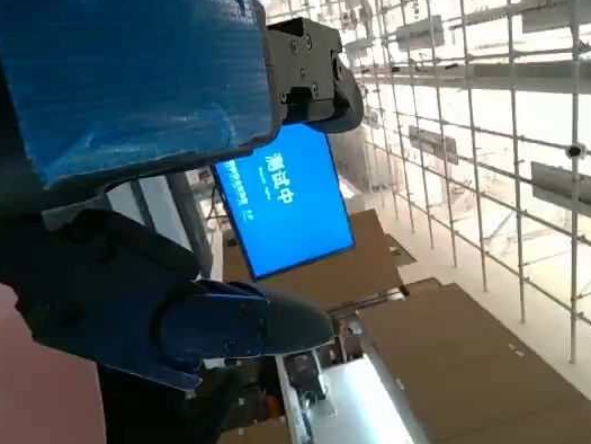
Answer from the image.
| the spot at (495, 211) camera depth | 393.6cm |
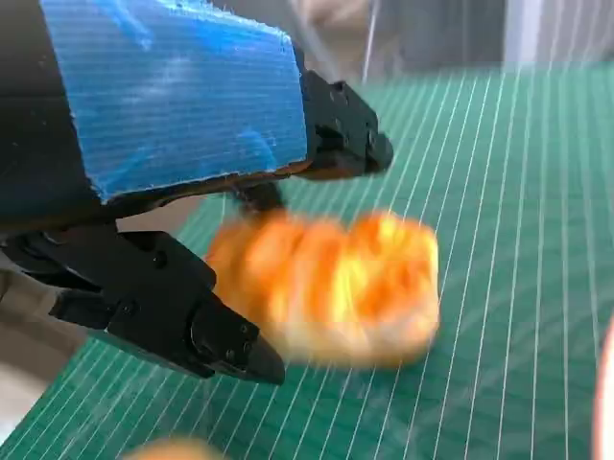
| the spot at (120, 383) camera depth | 19.1cm |
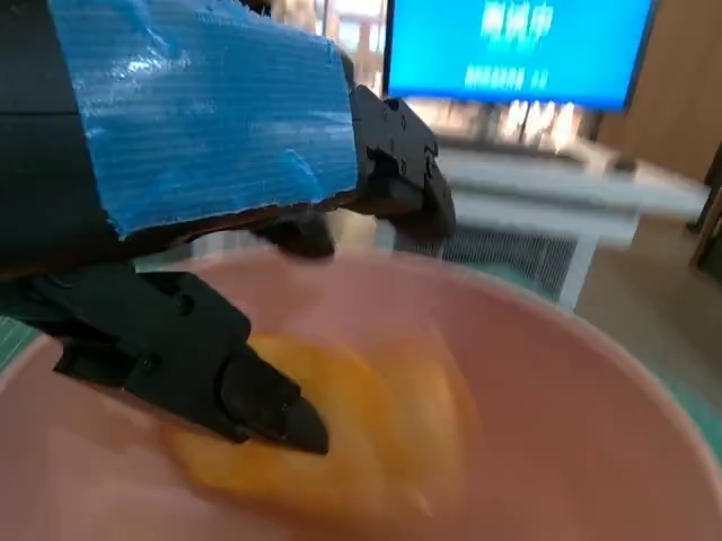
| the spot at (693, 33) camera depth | 307.3cm |
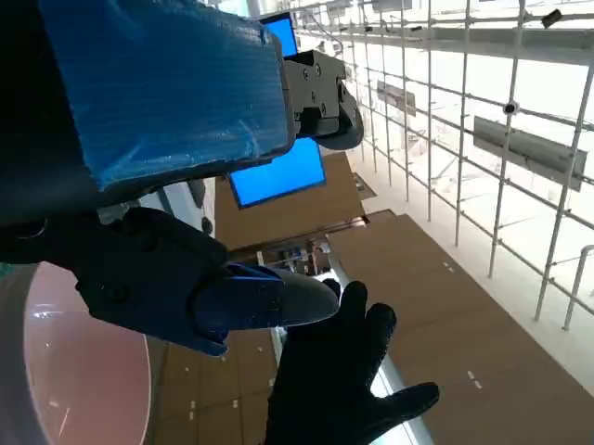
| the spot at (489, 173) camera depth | 316.0cm |
